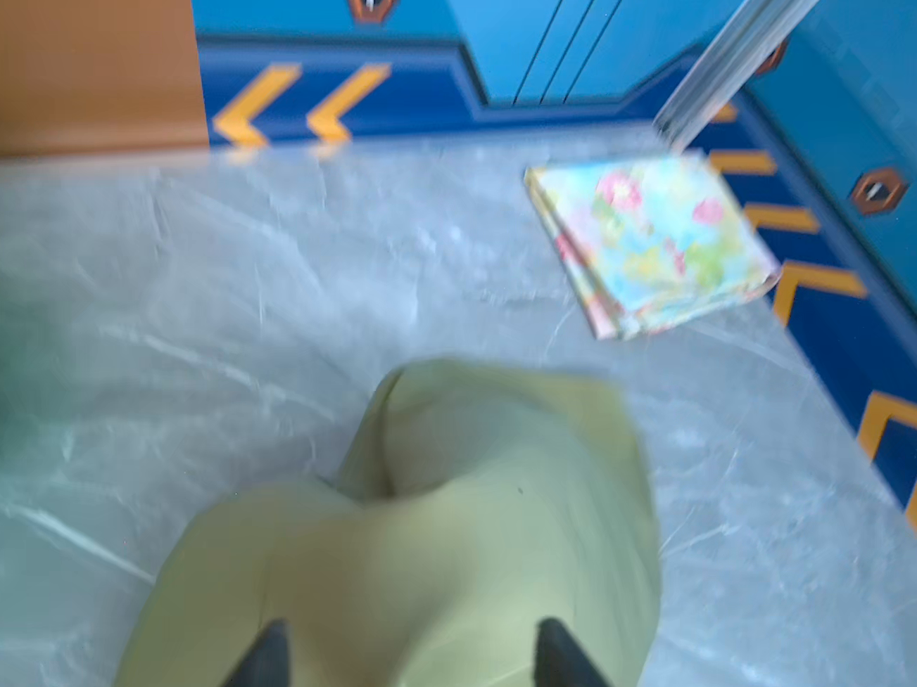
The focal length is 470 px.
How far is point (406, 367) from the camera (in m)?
0.350
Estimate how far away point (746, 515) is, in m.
0.411
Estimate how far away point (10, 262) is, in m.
0.325
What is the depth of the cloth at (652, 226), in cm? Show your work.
Physical size ≈ 17.5 cm
Opposite edges: (629, 160), (686, 321)
Size in pixels = √((686 − 629)² + (321 − 160)²) = 171 px
Distance = focal length × physical size / size in pixels = 470 × 17.5 / 171 = 48.1 cm
